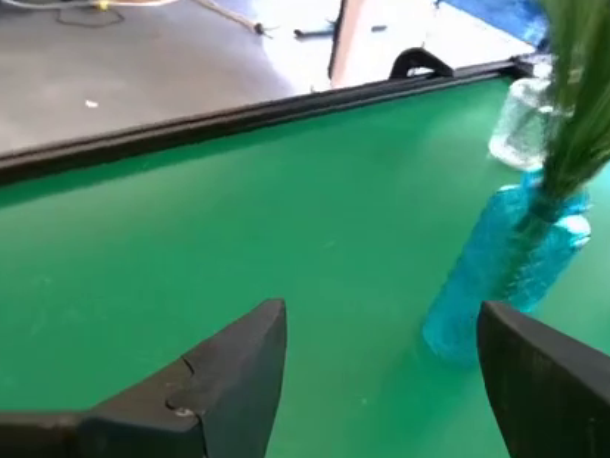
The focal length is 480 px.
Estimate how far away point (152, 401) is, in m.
0.064
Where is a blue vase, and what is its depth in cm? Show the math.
Pixel: (531, 233)
Edge pixels: (467, 240), (541, 298)
Size in the image = √((541 − 467)² + (298 − 240)²) = 94 px
Physical size ≈ 5.2 cm
Depth = focal length × physical size ÷ size in the image = 480 × 5.2 ÷ 94 = 26.6 cm
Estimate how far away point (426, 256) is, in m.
0.393
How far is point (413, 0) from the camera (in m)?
3.623
